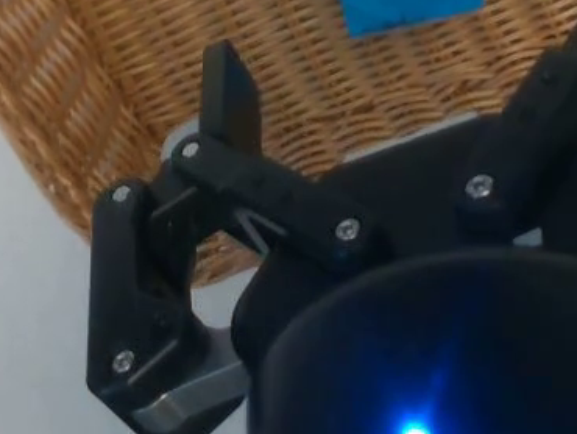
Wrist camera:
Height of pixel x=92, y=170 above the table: 4.7 centimeters
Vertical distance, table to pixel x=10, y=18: 4.0 centimeters
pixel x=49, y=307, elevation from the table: 0.0 centimeters
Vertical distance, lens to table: 38.7 centimeters
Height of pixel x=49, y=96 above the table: 4.6 centimeters
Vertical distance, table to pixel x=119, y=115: 2.0 centimeters
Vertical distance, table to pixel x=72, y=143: 4.9 centimeters
